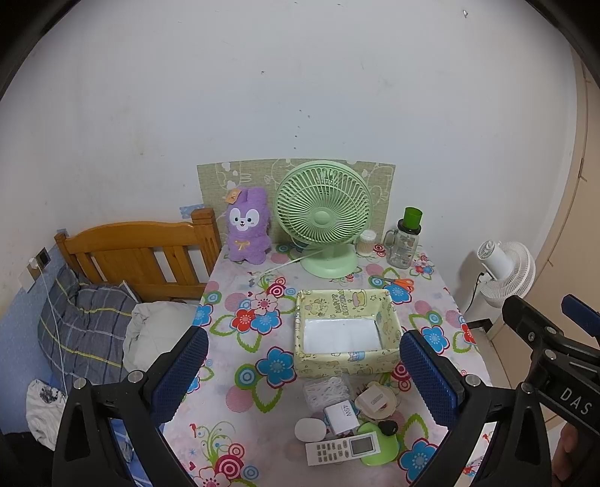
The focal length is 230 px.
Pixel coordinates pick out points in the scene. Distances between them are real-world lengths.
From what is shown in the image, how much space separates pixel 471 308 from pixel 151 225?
1.655 meters

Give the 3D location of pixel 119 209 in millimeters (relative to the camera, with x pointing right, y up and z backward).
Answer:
(-697, 200, -653)

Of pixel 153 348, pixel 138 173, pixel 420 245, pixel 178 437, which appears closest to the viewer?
pixel 178 437

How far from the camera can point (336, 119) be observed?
53.3 cm

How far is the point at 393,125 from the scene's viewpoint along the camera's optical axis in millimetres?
535

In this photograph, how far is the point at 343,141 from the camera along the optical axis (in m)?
0.574

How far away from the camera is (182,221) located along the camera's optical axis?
710 millimetres

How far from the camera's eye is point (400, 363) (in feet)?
1.410

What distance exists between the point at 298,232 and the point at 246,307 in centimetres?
22.6

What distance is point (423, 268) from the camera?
26.59 inches

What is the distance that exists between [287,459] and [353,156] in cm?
73.4

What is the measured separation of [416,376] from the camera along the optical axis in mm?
85

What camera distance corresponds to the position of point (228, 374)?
0.414m

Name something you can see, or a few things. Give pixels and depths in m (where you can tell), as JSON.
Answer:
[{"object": "empty yellow patterned box", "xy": [345, 332], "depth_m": 0.493}, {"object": "white charger cube", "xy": [342, 412], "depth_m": 0.336}, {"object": "white floor fan", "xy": [504, 272]}, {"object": "clear bag", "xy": [325, 389]}, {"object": "white round puck", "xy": [310, 430], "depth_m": 0.325}, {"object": "green desk fan", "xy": [324, 221], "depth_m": 0.484}]

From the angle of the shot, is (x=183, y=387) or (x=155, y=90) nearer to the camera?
(x=183, y=387)

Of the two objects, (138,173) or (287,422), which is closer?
(287,422)

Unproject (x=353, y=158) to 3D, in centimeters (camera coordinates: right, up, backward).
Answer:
(14.6, 29.8, -60.6)

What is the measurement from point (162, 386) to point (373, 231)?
2.529ft
